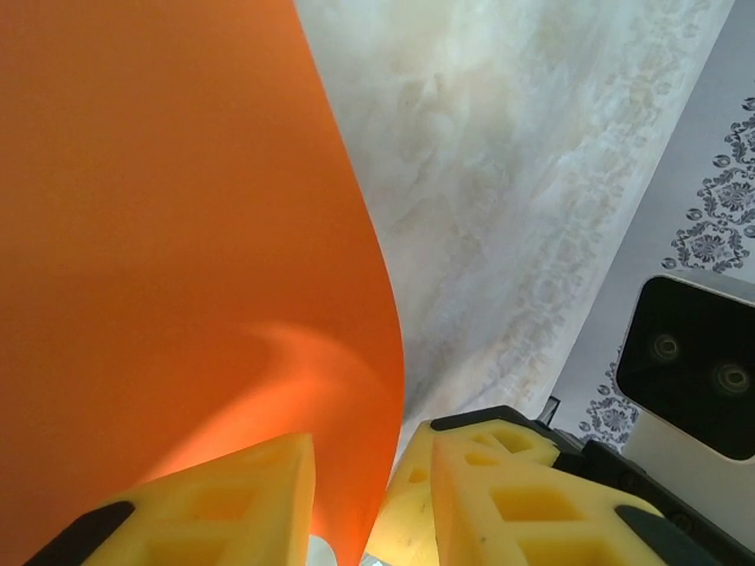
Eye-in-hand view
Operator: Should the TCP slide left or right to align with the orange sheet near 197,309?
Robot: Left
